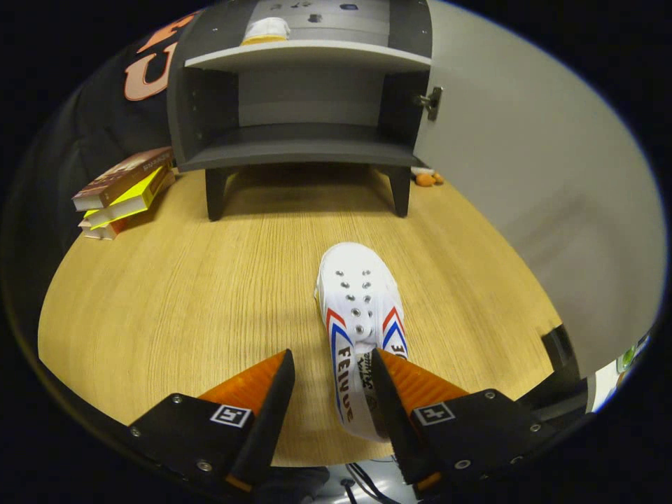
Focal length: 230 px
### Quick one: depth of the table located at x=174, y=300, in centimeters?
approximately 21 cm

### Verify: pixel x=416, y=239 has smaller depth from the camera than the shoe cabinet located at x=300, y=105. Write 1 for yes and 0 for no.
1

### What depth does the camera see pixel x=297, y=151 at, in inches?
approximately 11 in

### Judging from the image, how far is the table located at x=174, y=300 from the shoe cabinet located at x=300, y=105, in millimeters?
approximately 496 mm

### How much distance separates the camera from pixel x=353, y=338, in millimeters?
approximately 165 mm

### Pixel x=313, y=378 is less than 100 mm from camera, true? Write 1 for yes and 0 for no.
0

